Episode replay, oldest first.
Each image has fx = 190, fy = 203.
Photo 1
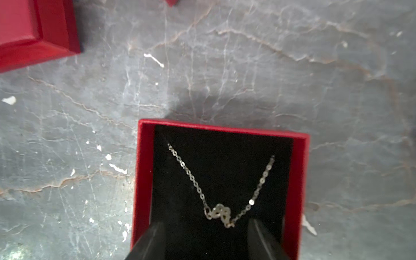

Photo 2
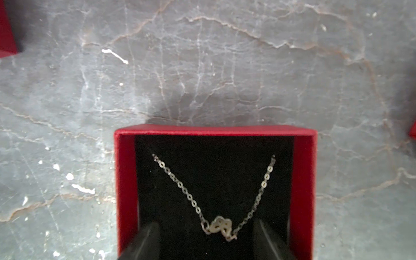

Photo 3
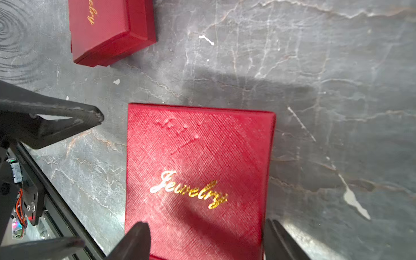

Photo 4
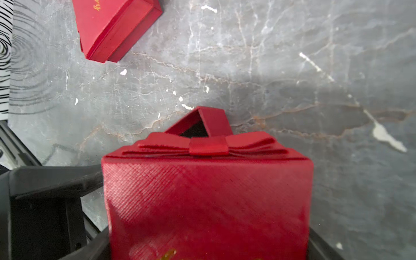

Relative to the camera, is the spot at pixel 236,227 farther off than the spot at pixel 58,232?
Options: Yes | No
No
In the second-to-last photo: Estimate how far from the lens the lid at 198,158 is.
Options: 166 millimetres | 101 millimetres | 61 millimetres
101 millimetres
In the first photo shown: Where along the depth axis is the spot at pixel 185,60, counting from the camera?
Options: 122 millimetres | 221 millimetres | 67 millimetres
122 millimetres
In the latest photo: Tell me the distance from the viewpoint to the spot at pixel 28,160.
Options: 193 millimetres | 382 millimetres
382 millimetres
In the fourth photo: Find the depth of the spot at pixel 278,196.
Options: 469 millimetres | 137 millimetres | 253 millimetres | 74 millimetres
74 millimetres
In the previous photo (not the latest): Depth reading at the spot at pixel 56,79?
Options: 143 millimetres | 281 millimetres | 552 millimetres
281 millimetres
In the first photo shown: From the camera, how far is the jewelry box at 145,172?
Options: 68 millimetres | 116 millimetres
116 millimetres
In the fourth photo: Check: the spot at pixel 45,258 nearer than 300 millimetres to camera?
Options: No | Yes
Yes
